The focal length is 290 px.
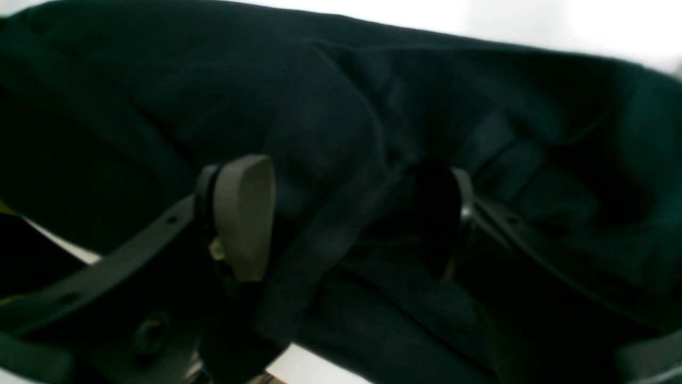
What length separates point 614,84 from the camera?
14.2 cm

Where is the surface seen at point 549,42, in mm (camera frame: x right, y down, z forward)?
(108, -78, 151)

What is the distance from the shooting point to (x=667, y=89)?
0.445 feet

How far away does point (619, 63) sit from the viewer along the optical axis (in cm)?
14.1

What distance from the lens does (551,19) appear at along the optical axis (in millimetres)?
150

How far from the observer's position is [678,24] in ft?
0.44

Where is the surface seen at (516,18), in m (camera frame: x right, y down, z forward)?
(0.093, -0.093, 0.155)

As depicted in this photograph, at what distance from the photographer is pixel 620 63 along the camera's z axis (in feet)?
0.46

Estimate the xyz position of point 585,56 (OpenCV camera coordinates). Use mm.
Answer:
(123, -68, 145)

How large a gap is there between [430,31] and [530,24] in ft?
0.17

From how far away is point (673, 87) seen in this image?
135mm

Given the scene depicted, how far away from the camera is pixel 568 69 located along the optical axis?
14.7cm

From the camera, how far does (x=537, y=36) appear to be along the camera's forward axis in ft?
0.50
